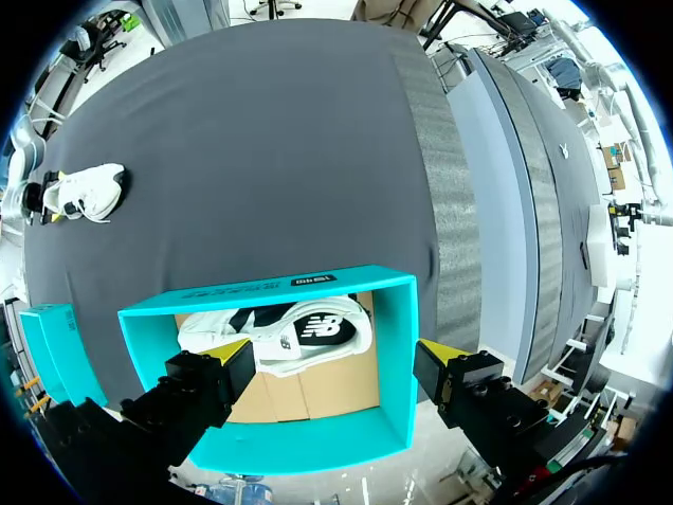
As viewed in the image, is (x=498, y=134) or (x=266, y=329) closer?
(x=266, y=329)

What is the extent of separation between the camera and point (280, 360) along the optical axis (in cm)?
25.7

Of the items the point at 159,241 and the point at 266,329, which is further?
the point at 159,241

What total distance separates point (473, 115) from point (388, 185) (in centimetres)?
63.4

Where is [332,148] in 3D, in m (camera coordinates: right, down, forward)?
(-0.006, -0.177, 0.352)

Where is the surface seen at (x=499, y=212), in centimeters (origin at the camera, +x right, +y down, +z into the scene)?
(56.9, -14.4, 62.0)

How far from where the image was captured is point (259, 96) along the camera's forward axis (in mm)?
326

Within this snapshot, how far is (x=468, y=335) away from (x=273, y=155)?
53.6 centimetres

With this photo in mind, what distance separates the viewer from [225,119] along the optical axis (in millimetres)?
317

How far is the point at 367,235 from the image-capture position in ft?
1.20

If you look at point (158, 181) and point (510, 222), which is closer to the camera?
point (158, 181)

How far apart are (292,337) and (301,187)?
225mm

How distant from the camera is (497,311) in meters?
0.67

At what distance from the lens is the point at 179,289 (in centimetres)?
31.0

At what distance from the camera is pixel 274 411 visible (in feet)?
1.11

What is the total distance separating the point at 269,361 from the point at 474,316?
1.410 ft

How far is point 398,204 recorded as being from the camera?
1.229 feet

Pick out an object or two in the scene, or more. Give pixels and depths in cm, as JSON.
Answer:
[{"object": "boxed shoe", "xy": [286, 332], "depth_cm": 25.8}]
